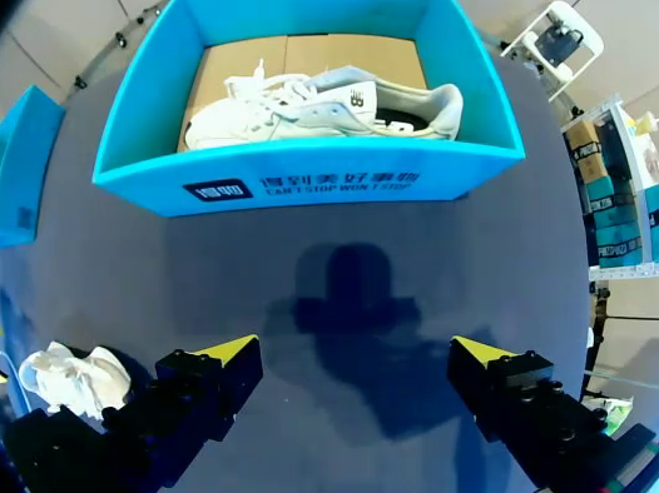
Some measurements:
> Estimate the true distance between the surface at [440, 302] and the surface at [528, 182]. Answer in a sentence.
It's about 24.7 centimetres.
> Estimate the true distance between the surface at [489, 59] and the surface at [479, 333]. Answer in a sentence.
It's about 33.0 centimetres.
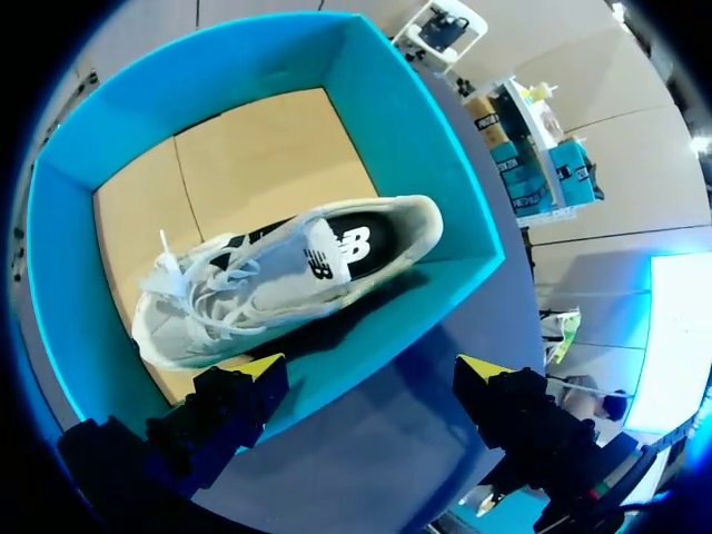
> Estimate the true distance between the surface at [221, 389] and the surface at [189, 340]. Answer in a sentence.
It's about 10.4 centimetres.
> Estimate the true distance between the surface at [537, 186] and the surface at [225, 200]. Answer in a sentence.
It's about 138.4 centimetres.
